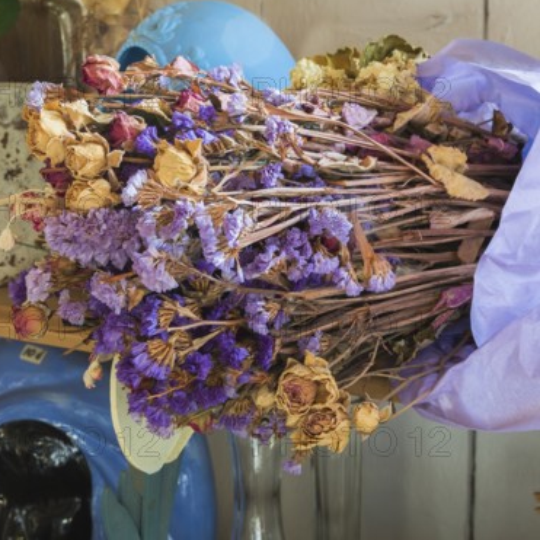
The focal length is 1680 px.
Q1. How far from the camera would you say the purple statice flower at (93,236) is?
(A) 873 millimetres
(B) 423 millimetres
A1. A

Q2. the camera and the dried rose at (304,387) less than 700 millimetres apart?
(A) No
(B) Yes
A2. A

Q3. How far from the camera would you say point (396,181) is?
(A) 3825 millimetres
(B) 2367 millimetres
(C) 906 millimetres
(D) 1464 millimetres
A3. C

Q4. Now find how far the dried rose at (304,387) is from the purple statice flower at (93,236).
(A) 134 millimetres
(B) 222 millimetres
A4. A

Q5. Let me know the depth of point (481,140).
(A) 1760 millimetres
(B) 934 millimetres
(C) 3317 millimetres
A5. B

Q6. Next, the distance between point (396,181) and point (252,117).
(A) 86 millimetres
(B) 132 millimetres
A6. A

Q7. Measure point (120,216) to point (481,140), straight line.
(A) 121 millimetres
(B) 215 millimetres
(C) 68 millimetres
(D) 381 millimetres
A7. B

Q8. Point (120,216) is how far from the camera?
(A) 1366 millimetres
(B) 872 millimetres
(C) 2140 millimetres
(D) 3352 millimetres
A8. B

